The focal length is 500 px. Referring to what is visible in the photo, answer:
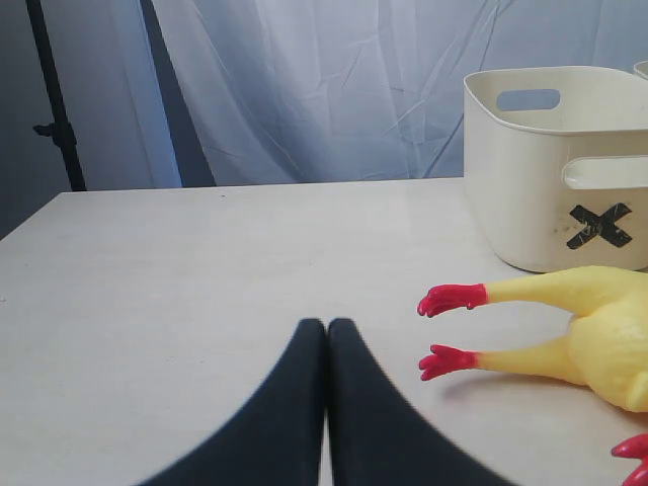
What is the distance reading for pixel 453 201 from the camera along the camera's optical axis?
624 mm

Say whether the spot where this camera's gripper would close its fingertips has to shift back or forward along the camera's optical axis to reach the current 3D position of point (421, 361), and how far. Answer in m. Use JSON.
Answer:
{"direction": "forward", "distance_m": 0.227}

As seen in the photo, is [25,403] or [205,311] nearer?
[25,403]

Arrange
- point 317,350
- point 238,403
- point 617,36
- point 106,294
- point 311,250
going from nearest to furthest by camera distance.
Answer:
point 317,350
point 238,403
point 106,294
point 311,250
point 617,36

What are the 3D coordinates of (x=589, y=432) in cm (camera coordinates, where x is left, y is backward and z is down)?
(-16.9, -31.9, 13.4)

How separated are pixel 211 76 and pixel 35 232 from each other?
40.9 cm

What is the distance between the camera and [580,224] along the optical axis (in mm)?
438

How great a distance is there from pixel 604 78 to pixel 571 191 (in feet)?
0.79

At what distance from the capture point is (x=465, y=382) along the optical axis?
14.27 inches

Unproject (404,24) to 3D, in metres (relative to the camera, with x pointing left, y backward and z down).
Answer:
(-0.120, -0.736, -0.287)

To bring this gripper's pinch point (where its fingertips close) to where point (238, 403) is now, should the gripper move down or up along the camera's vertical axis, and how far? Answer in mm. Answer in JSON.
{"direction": "down", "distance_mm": 98}

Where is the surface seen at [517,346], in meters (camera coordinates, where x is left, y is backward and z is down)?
(-0.152, -0.391, 0.098)

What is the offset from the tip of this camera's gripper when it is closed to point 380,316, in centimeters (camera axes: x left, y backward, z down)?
(-4.8, -31.3, 5.1)

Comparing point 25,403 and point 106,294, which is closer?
point 25,403

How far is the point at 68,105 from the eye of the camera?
3.422 ft

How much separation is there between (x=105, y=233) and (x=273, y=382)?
1.898 ft

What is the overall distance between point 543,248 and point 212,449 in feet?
1.46

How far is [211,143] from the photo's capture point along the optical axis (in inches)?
37.97

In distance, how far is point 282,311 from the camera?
44.8cm

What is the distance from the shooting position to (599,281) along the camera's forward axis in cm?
30.9

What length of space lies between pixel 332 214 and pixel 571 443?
0.36m

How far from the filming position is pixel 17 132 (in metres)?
1.08

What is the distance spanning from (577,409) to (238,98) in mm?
730

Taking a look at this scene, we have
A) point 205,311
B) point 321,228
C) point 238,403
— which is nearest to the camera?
point 238,403

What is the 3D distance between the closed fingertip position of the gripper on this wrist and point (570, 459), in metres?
0.26

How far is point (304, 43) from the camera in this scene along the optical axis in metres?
0.78
